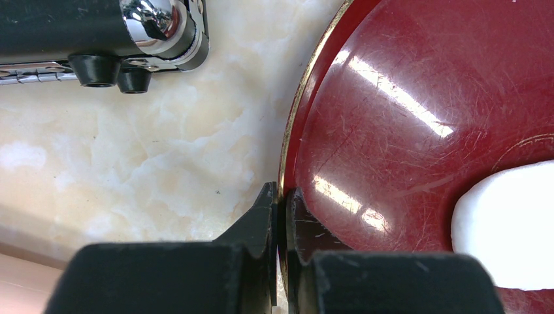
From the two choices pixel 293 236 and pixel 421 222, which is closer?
pixel 293 236

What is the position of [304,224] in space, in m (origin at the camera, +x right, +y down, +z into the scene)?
(0.007, 0.022, 0.091)

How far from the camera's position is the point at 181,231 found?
159mm

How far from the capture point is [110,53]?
9.6cm

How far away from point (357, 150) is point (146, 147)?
0.114 meters

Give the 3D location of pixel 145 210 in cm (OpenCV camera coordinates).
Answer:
(-7.6, 3.0, 15.7)

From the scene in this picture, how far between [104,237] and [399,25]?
198 mm

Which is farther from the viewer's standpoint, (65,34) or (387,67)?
(387,67)

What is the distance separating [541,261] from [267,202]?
0.157 meters

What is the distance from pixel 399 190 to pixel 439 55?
0.245 feet

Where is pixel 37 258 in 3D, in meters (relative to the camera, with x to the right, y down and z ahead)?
(-0.139, 0.058, 0.159)

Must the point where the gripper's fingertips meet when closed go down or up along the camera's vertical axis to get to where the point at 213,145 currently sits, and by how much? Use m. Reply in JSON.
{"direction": "up", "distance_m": 0.026}

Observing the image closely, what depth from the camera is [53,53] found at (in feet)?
0.301

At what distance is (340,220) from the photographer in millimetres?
158

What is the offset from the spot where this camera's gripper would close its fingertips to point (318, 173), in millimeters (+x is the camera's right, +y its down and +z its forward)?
(20, -11, 5)

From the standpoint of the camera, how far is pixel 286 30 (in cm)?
14.7

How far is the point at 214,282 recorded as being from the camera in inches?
1.23

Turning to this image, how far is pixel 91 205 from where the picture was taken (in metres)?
0.156

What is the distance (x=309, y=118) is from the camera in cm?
15.0

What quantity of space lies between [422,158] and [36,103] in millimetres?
209

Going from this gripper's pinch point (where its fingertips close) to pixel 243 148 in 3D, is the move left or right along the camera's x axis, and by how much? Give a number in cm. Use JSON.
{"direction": "left", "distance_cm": 2.1}

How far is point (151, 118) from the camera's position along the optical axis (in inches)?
5.93

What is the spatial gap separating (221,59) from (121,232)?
0.111 m

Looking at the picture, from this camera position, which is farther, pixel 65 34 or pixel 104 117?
pixel 104 117

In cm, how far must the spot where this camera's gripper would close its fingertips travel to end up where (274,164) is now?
1.7
